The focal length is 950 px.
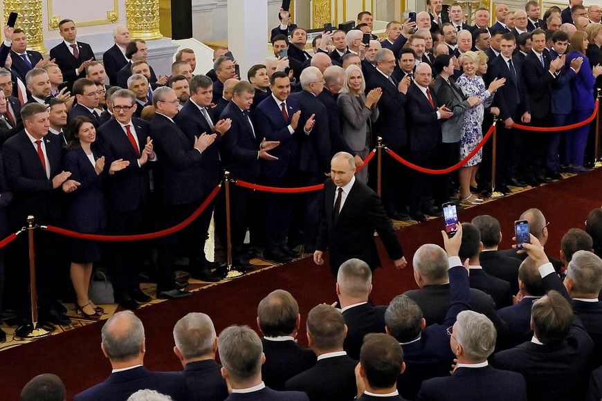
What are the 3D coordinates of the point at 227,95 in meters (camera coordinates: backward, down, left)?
(-8.97, -1.00, 0.69)

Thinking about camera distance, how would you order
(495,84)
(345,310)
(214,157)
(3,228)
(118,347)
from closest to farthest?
(118,347) < (345,310) < (3,228) < (214,157) < (495,84)

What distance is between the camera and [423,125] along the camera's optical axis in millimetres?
10055

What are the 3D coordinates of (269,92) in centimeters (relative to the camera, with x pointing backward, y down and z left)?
(-959, -110, 32)

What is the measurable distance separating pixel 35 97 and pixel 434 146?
13.8 feet

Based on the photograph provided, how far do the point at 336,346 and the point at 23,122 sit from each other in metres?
3.69

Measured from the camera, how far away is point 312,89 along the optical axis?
9109 millimetres

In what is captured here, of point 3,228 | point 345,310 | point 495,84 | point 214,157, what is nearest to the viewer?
point 345,310

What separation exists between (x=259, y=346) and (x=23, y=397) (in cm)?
112

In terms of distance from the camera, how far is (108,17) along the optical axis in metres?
14.5

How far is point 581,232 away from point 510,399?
2.11 meters

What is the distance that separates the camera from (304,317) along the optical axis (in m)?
7.90

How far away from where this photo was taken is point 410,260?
9.18 m

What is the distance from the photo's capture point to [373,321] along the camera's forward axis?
5676 mm

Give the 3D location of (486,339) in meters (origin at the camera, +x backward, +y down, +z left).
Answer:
(-4.71, 0.70, -0.92)

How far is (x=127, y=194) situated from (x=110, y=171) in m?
0.33

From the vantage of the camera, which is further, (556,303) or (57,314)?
(57,314)

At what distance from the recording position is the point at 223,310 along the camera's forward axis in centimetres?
800

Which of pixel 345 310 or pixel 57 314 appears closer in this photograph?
pixel 345 310

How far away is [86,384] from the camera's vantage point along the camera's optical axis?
676cm

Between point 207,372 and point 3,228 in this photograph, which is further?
point 3,228

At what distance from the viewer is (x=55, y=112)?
7.55 meters

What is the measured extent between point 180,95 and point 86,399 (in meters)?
4.69
